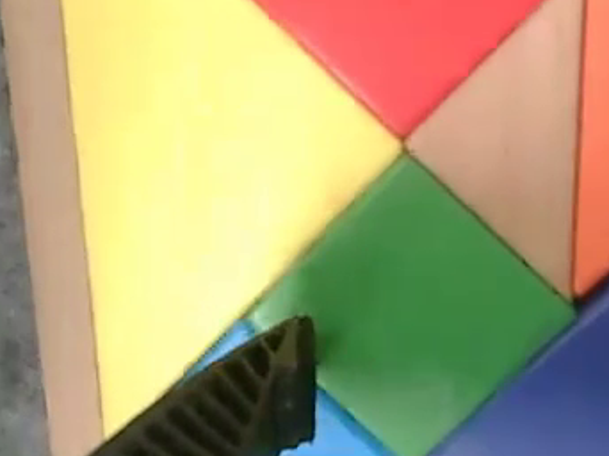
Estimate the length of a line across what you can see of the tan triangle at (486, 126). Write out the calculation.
Real size ≈ 2.3 cm
Endpoints: (423, 124), (578, 131)
Size in the image = √((578 − 423)² + (131 − 124)²) = 155 px
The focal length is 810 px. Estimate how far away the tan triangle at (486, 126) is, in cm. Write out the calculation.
Distance = focal length × real size / size in the image = 810 × 2.3 / 155 = 12.0 cm
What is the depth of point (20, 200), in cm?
14.3
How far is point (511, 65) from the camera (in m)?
0.122
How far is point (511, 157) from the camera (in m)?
0.126
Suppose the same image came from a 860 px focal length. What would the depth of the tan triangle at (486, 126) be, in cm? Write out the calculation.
Distance = focal length × real size / size in the image = 860 × 2.3 / 155 = 12.8 cm
